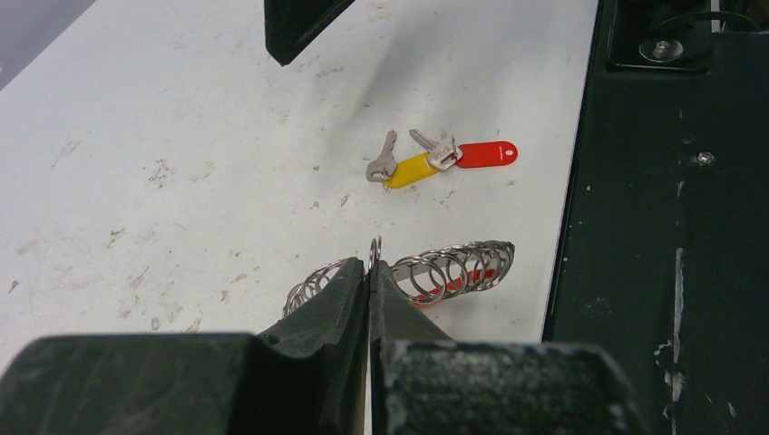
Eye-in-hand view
Prompt: Quick one: lateral offset from the jaws to the red-tagged key seen at x=484, y=154? Round it.
Response: About 8 cm to the right.

Prompt: gripper pushed 30 cm where it points... still short of the red-tagged key seen at x=484, y=154?
Response: Nope

Prompt: Along the approach axis only, how far from the fingertips to the bare silver key seen at x=380, y=169? Round it.
Response: Around 15 cm forward.

Prompt: Are the gripper and the bare silver key seen at x=380, y=169 aligned to within 5 cm?
Response: Nope

